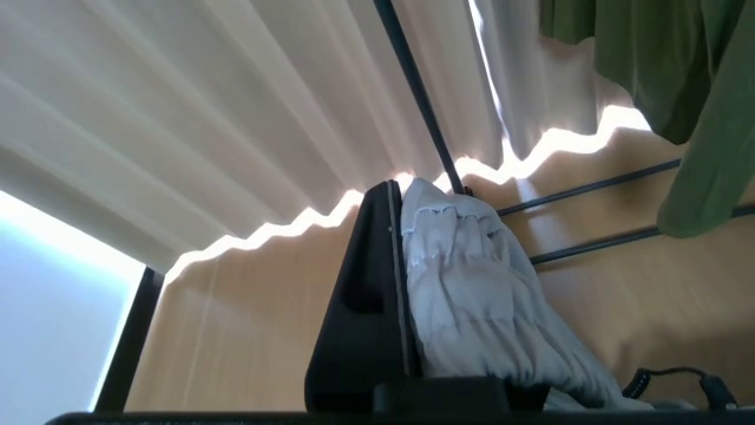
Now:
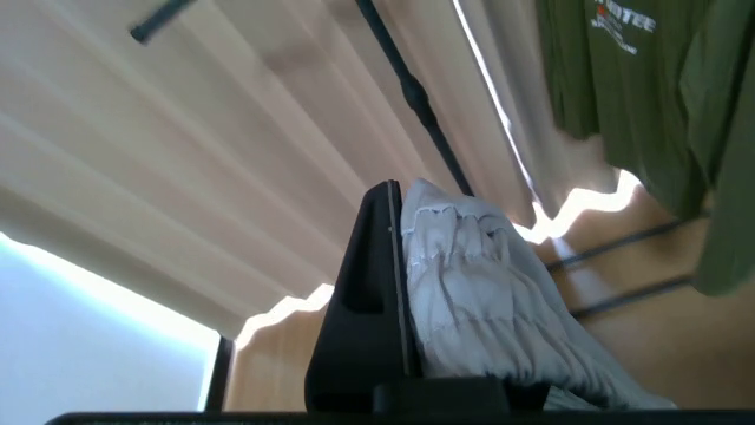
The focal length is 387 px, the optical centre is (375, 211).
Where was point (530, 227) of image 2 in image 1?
[496, 167]
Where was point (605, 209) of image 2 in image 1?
[579, 151]
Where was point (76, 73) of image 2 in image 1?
out of view
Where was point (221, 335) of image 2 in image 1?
[147, 267]
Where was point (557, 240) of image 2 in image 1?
[521, 181]
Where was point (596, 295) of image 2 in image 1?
[555, 243]
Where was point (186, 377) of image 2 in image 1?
[99, 306]
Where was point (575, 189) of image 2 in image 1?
[550, 129]
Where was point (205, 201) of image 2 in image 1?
[110, 94]
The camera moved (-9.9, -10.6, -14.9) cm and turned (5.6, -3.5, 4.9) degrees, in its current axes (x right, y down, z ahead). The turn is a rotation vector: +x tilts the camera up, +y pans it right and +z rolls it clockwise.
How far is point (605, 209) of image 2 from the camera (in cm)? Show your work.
Match in image 1: (579, 151)
Lens distortion: small
Corrected for the turn = (579, 151) rotated by (-5.6, 3.5, -4.9) degrees = (603, 169)
Disparity in y = 169 - 209 = -40 px
Pixels from centre = 169 - 211 = -42 px
Depth = (focal length * move down - pixels from centre * move ahead) / disparity = (387 * (-10.6) - (-42) * (-14.9)) / (-40) = (-4102.2 - 625.8) / (-40) = -4728 / (-40) = 118.2 cm
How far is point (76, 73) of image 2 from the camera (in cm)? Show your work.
Match in image 1: out of view, so can't triangulate
Depth by eye ≈ 81.6 cm
